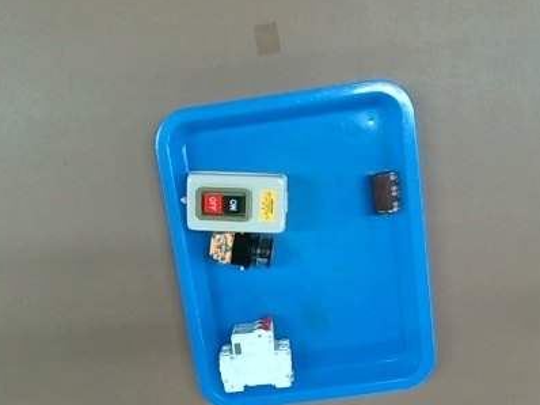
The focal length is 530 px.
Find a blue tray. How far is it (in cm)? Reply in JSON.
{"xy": [362, 294], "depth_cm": 59.2}
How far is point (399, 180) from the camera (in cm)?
54.7
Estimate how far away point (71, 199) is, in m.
0.576
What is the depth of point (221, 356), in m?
0.571
